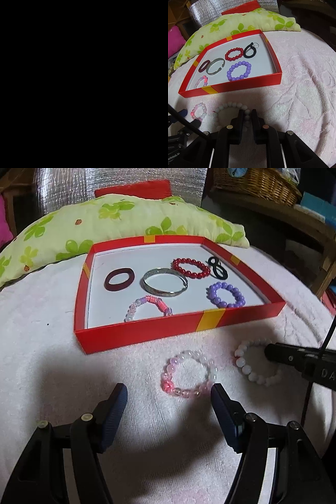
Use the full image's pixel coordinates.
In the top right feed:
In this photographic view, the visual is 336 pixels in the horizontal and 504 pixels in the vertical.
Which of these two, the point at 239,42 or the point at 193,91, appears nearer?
the point at 193,91

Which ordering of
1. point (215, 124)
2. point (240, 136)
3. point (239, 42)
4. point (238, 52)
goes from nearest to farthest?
point (240, 136) → point (215, 124) → point (238, 52) → point (239, 42)

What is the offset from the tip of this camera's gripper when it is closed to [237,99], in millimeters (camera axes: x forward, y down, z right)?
(14, -20, -18)

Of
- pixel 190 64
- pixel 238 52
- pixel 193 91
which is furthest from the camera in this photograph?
pixel 190 64

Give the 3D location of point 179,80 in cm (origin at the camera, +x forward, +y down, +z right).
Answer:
(26.2, -2.7, -34.3)

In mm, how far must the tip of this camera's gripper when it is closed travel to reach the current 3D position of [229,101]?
41

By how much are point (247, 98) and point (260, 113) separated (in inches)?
1.40

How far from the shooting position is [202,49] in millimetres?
357

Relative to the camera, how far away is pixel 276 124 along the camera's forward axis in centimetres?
10.1

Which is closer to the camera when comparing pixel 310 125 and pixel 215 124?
pixel 310 125

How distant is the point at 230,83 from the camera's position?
13.0cm

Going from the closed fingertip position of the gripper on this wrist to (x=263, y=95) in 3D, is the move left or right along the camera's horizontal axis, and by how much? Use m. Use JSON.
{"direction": "right", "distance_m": 0.027}

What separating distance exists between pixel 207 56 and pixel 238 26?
0.203 m

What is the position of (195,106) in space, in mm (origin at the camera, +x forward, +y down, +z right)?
(151, 51, -137)

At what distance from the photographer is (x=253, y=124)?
83 millimetres

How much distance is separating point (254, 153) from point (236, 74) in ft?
0.499

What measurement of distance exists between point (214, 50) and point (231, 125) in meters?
0.325

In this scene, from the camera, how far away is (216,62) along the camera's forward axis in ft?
0.735

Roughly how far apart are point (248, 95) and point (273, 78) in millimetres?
52

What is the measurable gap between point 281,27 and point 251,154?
0.471m

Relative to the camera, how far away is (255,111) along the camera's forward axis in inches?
4.37

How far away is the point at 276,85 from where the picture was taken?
0.142m

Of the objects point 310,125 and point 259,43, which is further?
point 259,43

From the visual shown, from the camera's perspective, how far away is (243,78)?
15.8cm

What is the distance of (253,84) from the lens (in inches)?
5.37

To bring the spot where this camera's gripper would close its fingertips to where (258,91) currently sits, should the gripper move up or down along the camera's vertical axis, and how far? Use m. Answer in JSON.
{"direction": "up", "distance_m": 0.035}

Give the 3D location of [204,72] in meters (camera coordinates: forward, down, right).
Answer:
(0.213, -0.037, -0.144)
